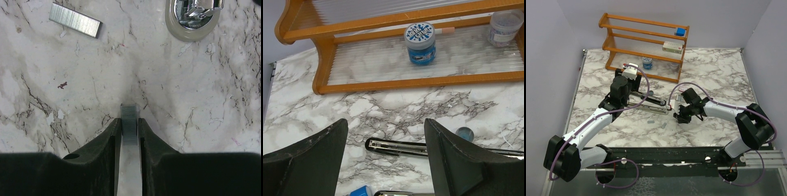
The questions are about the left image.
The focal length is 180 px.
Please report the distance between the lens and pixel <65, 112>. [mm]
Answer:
155 millimetres.
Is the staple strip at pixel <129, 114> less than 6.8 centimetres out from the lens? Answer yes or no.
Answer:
no
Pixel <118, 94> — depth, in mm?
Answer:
Roughly 147 millimetres from the viewpoint.
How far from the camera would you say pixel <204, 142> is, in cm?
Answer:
About 15.2 centimetres from the camera.
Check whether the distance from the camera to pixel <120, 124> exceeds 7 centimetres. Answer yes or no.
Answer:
yes
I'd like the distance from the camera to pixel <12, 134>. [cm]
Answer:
About 16.6 centimetres from the camera.
